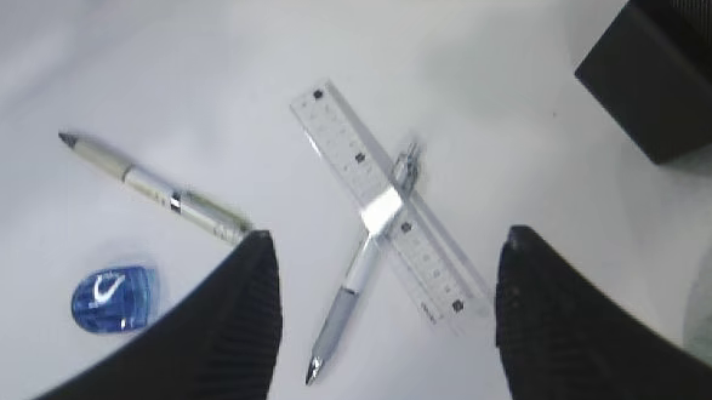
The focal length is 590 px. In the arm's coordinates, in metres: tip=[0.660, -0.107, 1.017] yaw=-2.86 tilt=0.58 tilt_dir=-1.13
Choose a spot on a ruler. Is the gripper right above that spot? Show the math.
Ruler: pixel (388, 210)
Spot straight below the gripper: (418, 220)
Offset right in the picture ~ -0.017 m
Offset up in the picture ~ 0.007 m
Picture right, in the arm's axes = (cos(yaw), sin(yaw)) = (cos(-2.86), sin(-2.86)) = (-0.961, -0.278)
Picture up, in the arm's axes = (-sin(yaw), cos(yaw)) = (0.278, -0.961)
Move = offset right * picture right + offset up * picture up = -0.017 * (-0.961, -0.278) + 0.007 * (0.278, -0.961) = (0.018, -0.002) m
New position = tip + move = (0.660, -0.107) + (0.018, -0.002) = (0.678, -0.109) m
Length of the move = sqrt(0.018**2 + (-0.002)**2) = 0.018 m
Lined up (within 0.02 m)? 0.018 < 0.02, so yes
